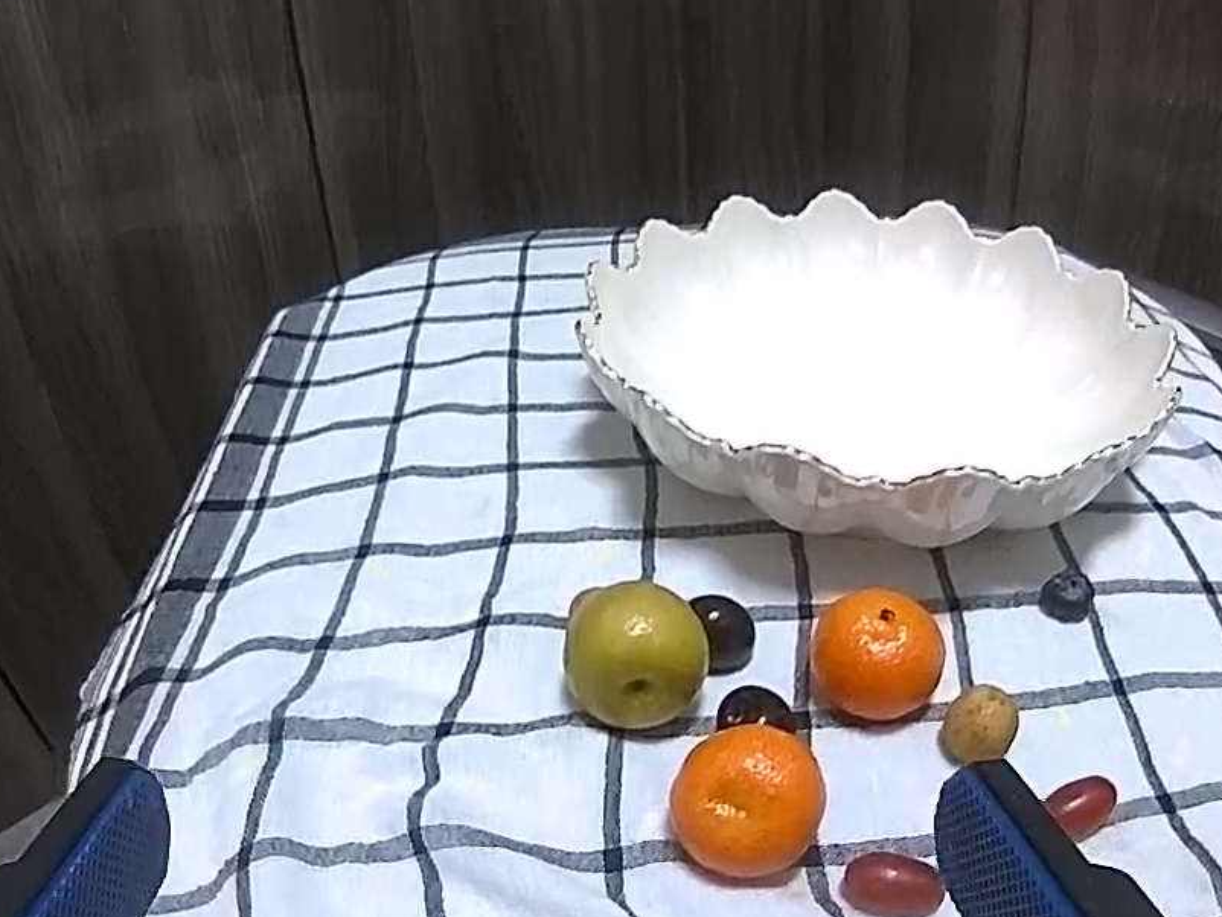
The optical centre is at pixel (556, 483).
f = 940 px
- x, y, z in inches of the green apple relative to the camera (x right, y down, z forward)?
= [1.1, 1.9, 11.4]
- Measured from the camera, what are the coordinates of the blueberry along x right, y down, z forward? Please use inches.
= [7.9, 1.4, 12.7]
